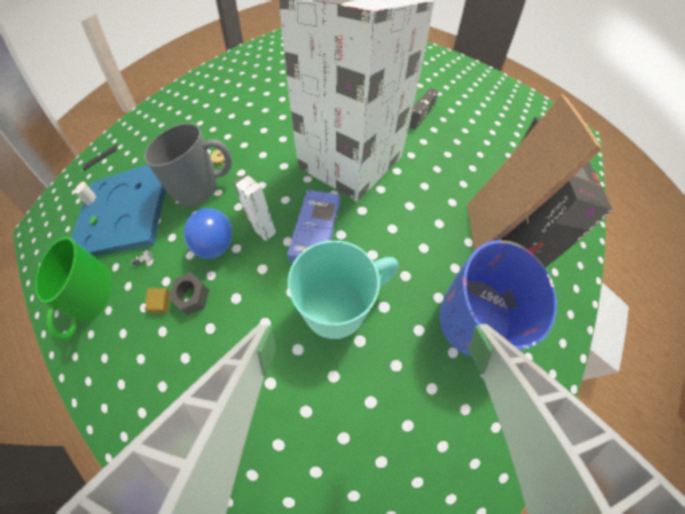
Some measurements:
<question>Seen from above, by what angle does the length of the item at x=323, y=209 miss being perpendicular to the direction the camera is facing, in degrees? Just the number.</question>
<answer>80</answer>
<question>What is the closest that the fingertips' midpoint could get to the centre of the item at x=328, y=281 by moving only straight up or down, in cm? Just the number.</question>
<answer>6.8</answer>
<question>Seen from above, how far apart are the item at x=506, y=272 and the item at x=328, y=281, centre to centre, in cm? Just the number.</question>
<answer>15.7</answer>
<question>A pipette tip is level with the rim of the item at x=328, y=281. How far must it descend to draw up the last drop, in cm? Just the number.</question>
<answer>7.3</answer>
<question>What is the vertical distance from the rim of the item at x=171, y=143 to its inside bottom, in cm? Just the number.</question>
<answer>8.5</answer>
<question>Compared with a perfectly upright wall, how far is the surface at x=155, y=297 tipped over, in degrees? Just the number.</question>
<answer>89</answer>
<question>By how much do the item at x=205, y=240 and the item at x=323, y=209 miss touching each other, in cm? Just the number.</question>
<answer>6.9</answer>
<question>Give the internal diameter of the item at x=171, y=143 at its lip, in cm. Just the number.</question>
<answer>7.5</answer>
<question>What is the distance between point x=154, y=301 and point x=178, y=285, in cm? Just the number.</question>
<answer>3.8</answer>
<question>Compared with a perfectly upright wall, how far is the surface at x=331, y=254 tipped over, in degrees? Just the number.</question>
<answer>3</answer>
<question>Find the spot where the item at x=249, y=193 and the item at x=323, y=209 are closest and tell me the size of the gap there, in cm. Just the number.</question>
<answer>2.7</answer>
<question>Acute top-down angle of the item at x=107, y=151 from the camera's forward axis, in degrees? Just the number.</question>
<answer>60</answer>
